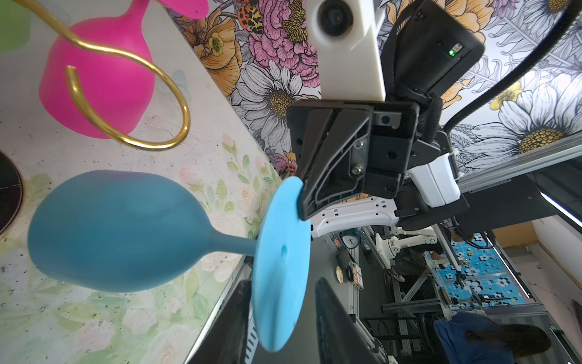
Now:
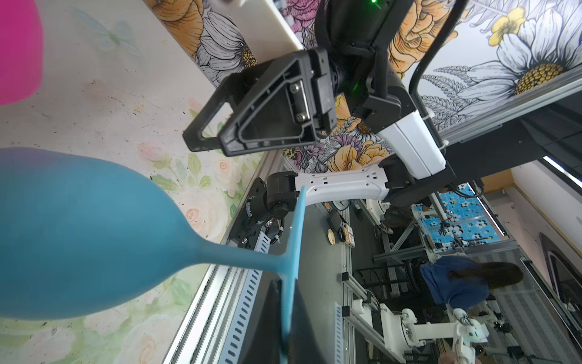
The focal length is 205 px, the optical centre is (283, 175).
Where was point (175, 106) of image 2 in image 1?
[211, 139]
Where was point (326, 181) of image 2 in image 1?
[336, 213]
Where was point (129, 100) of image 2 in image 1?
[177, 132]
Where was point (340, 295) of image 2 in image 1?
hidden
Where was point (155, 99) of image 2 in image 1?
[196, 132]
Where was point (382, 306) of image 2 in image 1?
[390, 358]
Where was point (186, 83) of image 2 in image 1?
[221, 120]
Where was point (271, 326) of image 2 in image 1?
on the gripper
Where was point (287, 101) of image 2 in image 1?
moved
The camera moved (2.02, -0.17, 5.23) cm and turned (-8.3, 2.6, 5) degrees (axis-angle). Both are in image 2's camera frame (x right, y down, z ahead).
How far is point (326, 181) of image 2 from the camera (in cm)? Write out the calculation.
In image 1: (336, 213)
Lens distortion: small
Corrected for the turn = (336, 213) rotated by (8.3, -2.6, -5) degrees = (327, 178)
Shift in y = 178 - 181 = -3 px, too small to triangulate
Estimated depth: about 44.8 cm
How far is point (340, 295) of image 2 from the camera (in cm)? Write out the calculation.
In image 1: hidden, so can't triangulate
Estimated depth: about 71.1 cm
